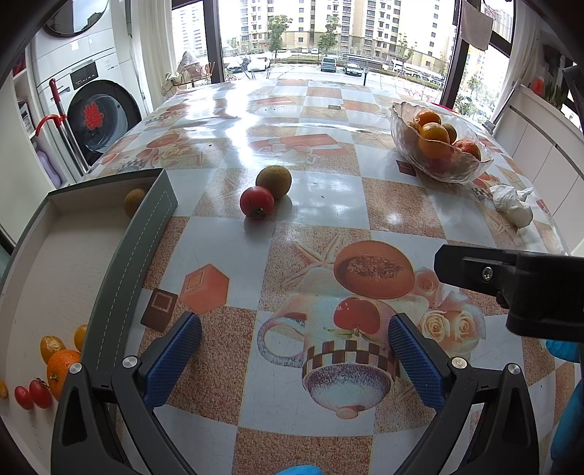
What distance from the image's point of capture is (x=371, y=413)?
0.085 meters

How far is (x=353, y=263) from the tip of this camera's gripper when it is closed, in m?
0.045

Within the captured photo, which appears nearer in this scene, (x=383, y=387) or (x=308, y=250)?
(x=383, y=387)

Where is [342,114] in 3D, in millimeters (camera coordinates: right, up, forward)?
(70, 195, 278)

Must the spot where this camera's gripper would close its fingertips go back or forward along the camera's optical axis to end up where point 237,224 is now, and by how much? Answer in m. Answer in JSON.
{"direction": "forward", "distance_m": 0.022}

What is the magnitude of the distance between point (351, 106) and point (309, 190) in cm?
24.1

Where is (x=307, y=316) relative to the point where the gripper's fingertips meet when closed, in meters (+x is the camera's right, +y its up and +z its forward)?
(0.007, -0.001, -0.015)

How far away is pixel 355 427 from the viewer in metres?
0.081

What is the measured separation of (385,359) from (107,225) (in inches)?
9.19

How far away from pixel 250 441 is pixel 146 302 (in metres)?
0.100

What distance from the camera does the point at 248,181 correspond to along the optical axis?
7.13 inches

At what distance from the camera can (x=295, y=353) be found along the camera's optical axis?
10.4 cm

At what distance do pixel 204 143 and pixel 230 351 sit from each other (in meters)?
0.224

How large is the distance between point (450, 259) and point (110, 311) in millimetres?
170

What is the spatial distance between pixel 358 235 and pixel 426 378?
0.102 meters

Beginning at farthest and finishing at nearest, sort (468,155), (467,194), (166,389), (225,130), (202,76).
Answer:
(202,76) > (225,130) > (467,194) > (468,155) > (166,389)

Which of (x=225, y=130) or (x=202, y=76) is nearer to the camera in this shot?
(x=225, y=130)

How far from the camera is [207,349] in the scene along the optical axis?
104 mm

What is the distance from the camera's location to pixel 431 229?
0.153 m

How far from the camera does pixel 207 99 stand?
342 mm

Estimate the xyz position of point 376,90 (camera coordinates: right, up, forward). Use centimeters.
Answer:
(17.9, 34.6, 37.6)

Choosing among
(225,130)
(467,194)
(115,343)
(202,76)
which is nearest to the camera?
(115,343)

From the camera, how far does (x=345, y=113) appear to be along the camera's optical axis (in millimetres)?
281

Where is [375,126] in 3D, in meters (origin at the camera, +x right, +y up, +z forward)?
(0.110, 0.168, 0.259)

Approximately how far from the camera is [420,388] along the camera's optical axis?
68 millimetres

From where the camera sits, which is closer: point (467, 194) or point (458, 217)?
point (458, 217)

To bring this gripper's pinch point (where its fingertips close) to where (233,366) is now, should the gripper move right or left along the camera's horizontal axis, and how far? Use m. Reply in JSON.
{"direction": "left", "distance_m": 0.030}
